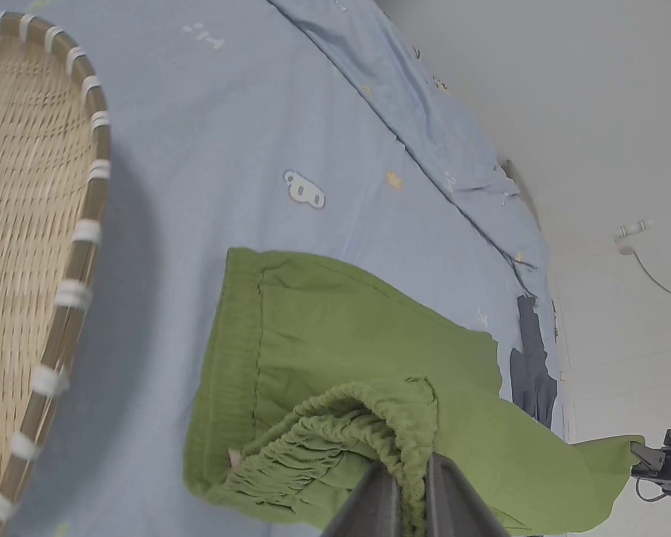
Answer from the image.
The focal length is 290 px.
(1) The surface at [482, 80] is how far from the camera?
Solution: 1.193 meters
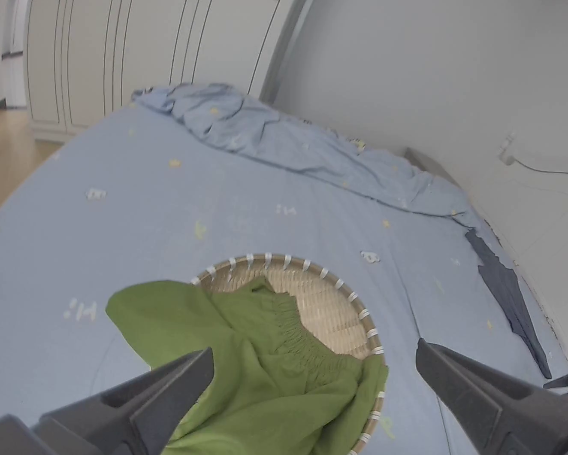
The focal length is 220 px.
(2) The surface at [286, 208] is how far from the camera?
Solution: 0.531 meters
